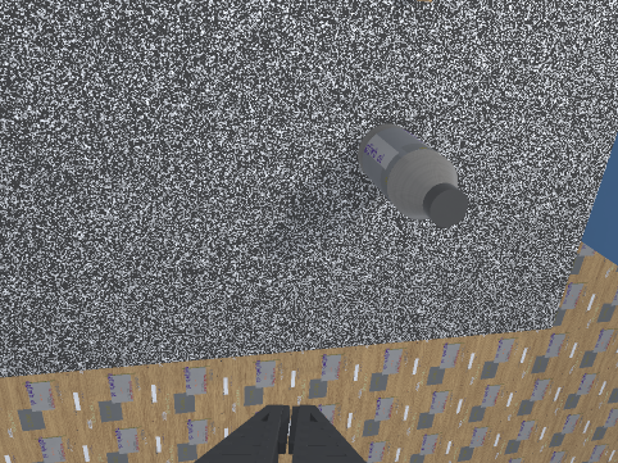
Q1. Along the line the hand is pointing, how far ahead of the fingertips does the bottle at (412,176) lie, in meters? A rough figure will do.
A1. 0.26 m

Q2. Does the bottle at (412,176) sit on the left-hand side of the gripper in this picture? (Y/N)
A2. N

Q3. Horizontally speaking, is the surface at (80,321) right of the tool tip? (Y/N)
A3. N

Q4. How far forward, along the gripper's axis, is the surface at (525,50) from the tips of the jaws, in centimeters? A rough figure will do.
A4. 38 cm

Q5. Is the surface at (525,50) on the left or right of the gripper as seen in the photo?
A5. right

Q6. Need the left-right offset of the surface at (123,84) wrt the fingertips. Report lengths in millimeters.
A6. left: 153 mm

